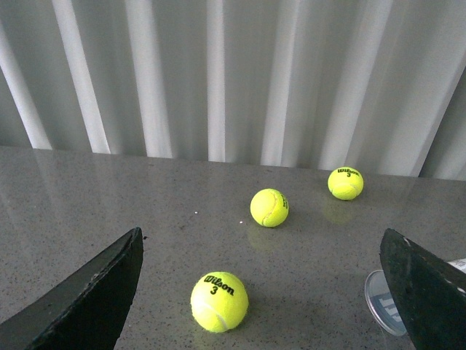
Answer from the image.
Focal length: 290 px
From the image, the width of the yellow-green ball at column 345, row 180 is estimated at 6.8cm.
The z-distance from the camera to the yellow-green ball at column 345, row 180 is 58.2cm.
